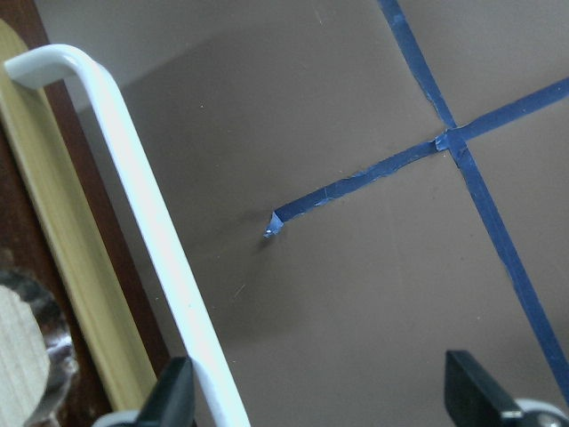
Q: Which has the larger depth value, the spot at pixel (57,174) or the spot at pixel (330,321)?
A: The spot at pixel (330,321).
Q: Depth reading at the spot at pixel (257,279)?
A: Depth: 269 millimetres.
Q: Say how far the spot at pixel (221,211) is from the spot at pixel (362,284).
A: ~101 millimetres
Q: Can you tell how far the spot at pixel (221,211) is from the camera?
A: About 270 millimetres.
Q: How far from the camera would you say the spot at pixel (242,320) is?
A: 272 millimetres from the camera.
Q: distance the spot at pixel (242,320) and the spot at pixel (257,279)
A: Around 29 millimetres.
